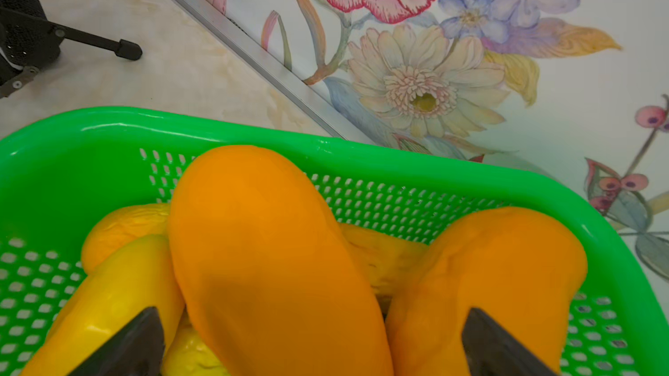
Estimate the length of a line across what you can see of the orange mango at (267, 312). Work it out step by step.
Actual span ≈ 7.0 cm
Edges: (209, 347), (359, 260)
Span in the image = sqrt((359 - 209)^2 + (347 - 260)^2) = 173 px
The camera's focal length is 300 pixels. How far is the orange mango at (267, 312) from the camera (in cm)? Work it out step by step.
Depth = focal length * actual span / span in the image = 300 * 7.0 / 173 = 12.1 cm
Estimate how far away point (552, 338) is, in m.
0.14
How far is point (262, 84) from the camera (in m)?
0.32
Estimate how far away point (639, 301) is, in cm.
17.7
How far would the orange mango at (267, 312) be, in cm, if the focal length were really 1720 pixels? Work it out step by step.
Depth = focal length * actual span / span in the image = 1720 * 7.0 / 173 = 69.6 cm
